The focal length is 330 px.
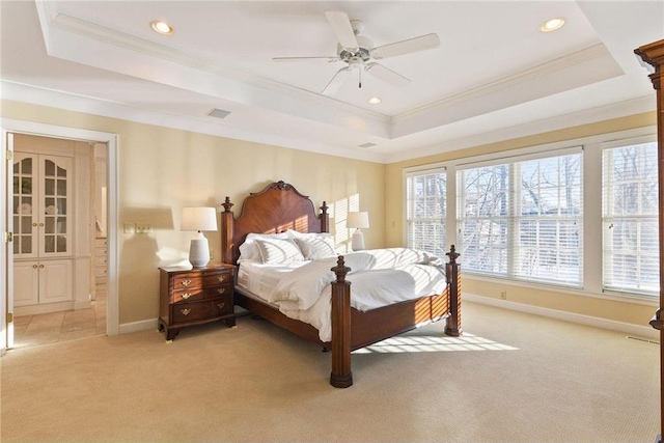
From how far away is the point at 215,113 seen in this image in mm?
3949

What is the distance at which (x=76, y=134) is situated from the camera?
3473 millimetres

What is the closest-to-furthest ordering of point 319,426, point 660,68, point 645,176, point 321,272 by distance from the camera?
1. point 660,68
2. point 319,426
3. point 321,272
4. point 645,176

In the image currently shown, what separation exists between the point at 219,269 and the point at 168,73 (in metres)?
2.09

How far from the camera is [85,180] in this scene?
495cm

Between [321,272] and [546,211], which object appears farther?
[546,211]

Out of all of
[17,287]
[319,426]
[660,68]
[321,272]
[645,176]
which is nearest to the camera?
[660,68]

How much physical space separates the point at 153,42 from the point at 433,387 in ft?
12.2

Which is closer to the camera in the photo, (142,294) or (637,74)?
(637,74)

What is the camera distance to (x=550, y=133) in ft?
14.1

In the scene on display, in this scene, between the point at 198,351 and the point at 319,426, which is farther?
the point at 198,351

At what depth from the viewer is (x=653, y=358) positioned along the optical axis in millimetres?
2951

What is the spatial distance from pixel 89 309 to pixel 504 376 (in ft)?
17.6

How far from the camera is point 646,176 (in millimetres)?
3578

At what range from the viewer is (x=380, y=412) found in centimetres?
216

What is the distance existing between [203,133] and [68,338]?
2784 mm

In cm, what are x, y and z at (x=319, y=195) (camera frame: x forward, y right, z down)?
(551, -22, -43)

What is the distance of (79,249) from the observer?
4863 millimetres

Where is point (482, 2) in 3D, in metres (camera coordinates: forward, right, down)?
(2.46, 1.13, -1.63)

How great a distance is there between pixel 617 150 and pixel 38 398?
19.5ft

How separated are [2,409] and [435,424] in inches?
112

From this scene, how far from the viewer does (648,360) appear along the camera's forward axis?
114 inches

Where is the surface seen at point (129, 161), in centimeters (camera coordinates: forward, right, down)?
(376, -232, -69)
